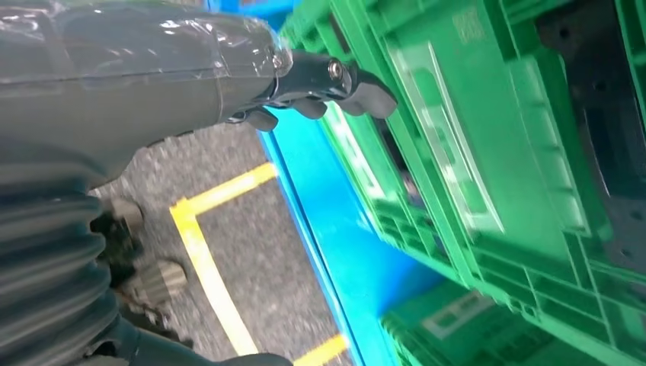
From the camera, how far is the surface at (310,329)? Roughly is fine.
0.78 metres
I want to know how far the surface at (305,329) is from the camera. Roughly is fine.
0.77 metres
